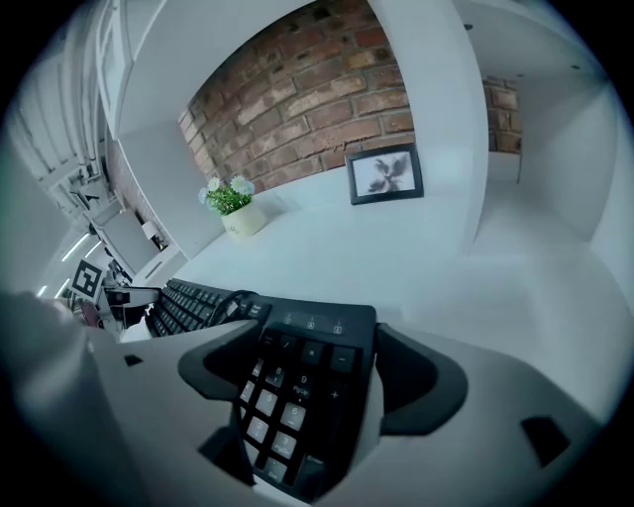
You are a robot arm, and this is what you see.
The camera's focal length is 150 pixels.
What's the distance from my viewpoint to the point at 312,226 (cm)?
Maybe 31.4 cm.

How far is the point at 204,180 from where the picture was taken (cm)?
Depth: 48.7 cm.

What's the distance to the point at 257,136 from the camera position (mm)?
About 397 mm from the camera.

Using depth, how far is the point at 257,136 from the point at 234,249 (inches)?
Around 14.6 in, point to point.

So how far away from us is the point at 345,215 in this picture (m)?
I'd estimate 0.304 m.

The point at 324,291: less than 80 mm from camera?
no

